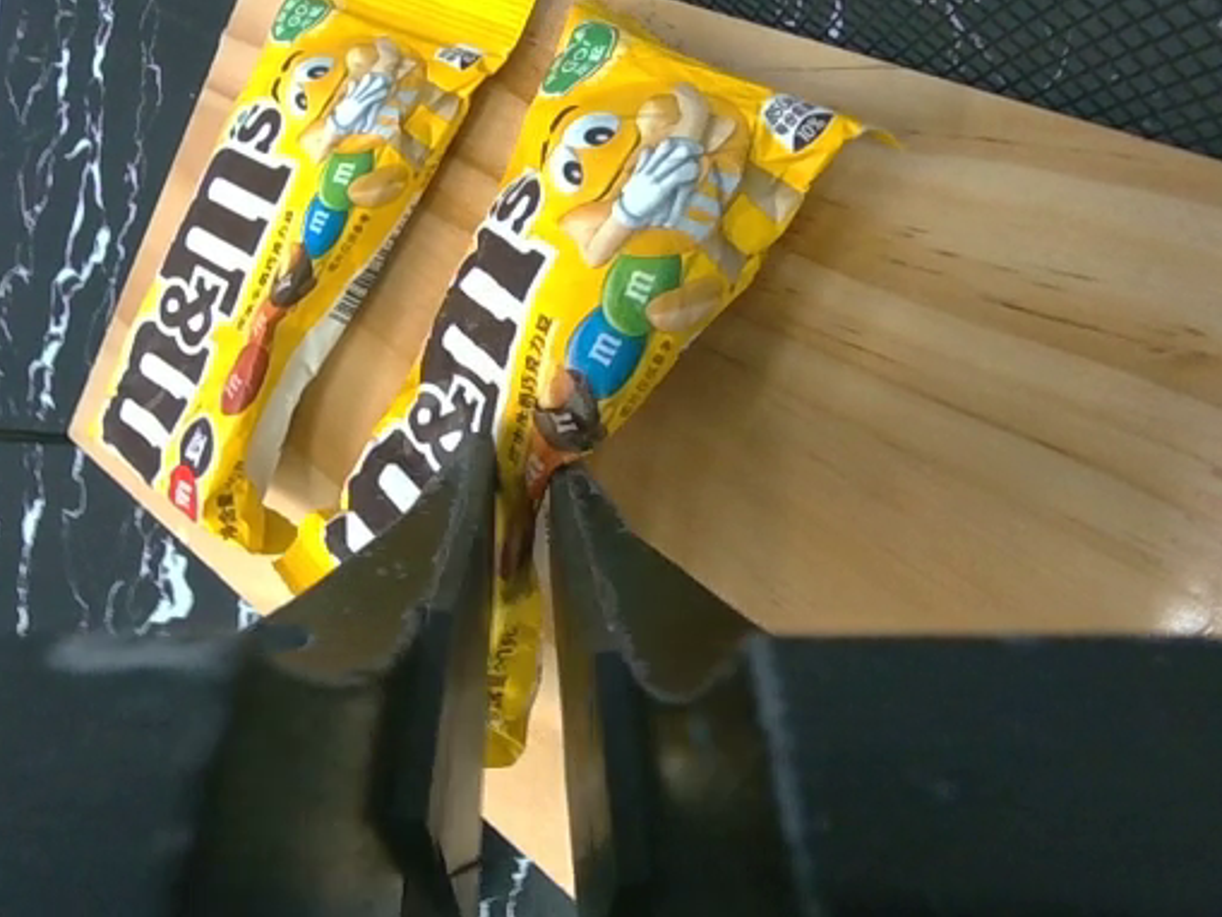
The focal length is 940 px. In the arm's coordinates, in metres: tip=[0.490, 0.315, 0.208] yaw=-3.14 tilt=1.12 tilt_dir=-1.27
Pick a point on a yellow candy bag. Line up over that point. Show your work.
Yellow candy bag: at (390, 32)
Spot straight below the gripper: (514, 478)
Error right in the picture ≈ -0.035 m
Error up in the picture ≈ 0.090 m
Picture right, in the arm's axes = (cos(yaw), sin(yaw)) = (cos(-3.14), sin(-3.14)) = (-1.000, -0.002)
Picture up, in the arm's axes = (-sin(yaw), cos(yaw)) = (0.002, -1.000)
Move = error right × picture right + error up × picture up = -0.035 × (-1.000, -0.002) + 0.090 × (0.002, -1.000) = (0.035, -0.090) m
Goal = tip + move = (0.490, 0.315) + (0.035, -0.090) = (0.525, 0.225) m
Length of the move = √(0.035² + (-0.090)²) = 0.097 m
Lined up to begin with (within 0.02 m)? 0.097 ≥ 0.02, so no
